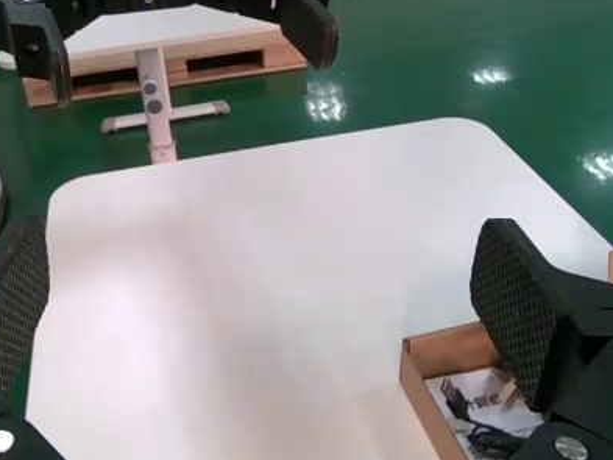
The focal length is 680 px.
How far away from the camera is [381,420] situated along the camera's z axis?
574mm

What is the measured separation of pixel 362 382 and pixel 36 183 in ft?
6.16

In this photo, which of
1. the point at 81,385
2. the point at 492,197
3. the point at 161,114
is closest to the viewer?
the point at 81,385

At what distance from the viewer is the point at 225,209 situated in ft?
2.65

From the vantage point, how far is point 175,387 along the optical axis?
0.59 m

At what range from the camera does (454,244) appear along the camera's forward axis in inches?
29.79

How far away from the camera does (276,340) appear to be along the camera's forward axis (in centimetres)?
64.0

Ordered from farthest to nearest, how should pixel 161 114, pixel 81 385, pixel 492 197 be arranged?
pixel 161 114 → pixel 492 197 → pixel 81 385

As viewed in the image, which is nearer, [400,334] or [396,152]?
[400,334]

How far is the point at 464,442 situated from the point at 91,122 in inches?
89.83

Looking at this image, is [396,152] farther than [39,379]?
Yes

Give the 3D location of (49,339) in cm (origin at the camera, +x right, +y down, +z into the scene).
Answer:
(-24.5, 10.4, 62.7)

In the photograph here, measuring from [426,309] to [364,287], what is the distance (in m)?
0.07

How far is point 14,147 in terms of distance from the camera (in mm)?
2377

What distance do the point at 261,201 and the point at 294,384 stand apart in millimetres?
282

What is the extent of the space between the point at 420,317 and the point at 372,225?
0.491 ft

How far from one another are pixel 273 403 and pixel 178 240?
0.816 ft

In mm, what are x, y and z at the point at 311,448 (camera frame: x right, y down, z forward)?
(2, 172, 548)

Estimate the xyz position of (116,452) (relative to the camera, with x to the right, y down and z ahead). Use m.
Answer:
(-0.151, 0.177, 0.532)

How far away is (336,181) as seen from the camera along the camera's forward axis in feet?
2.82

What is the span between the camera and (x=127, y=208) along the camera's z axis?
2.632ft

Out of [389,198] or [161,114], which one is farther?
[161,114]

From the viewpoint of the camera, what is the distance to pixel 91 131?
2472 mm
